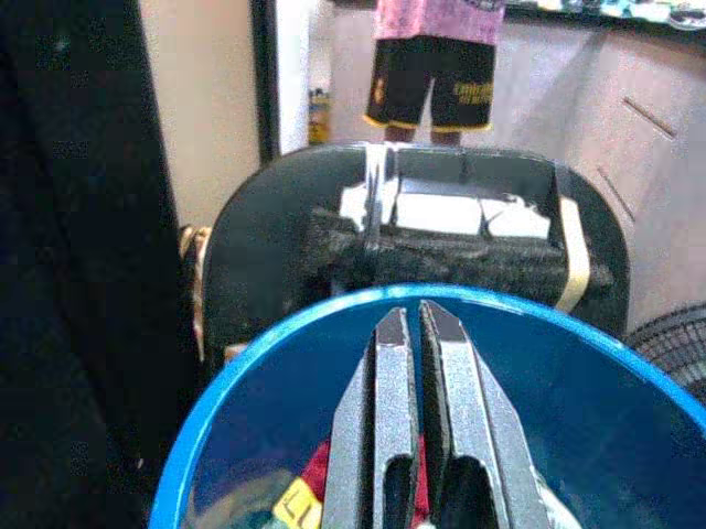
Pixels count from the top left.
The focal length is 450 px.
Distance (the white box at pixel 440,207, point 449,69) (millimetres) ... 865
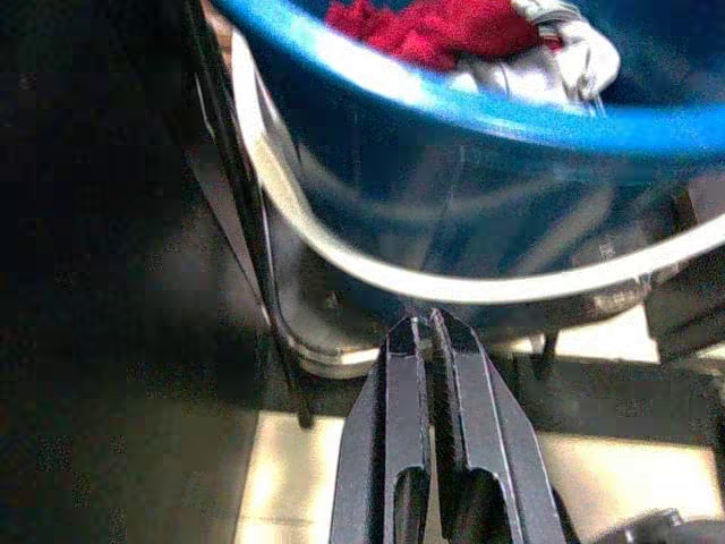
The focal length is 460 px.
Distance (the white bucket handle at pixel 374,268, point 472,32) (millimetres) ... 189
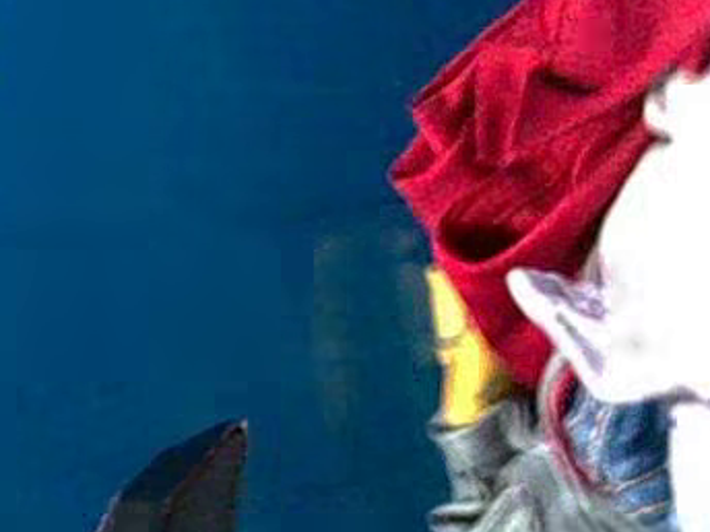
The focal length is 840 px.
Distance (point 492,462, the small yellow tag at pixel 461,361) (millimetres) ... 33
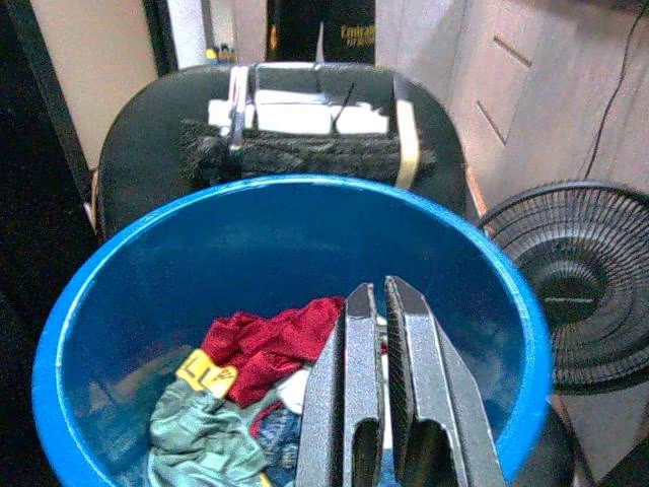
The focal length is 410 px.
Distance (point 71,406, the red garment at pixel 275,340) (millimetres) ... 216
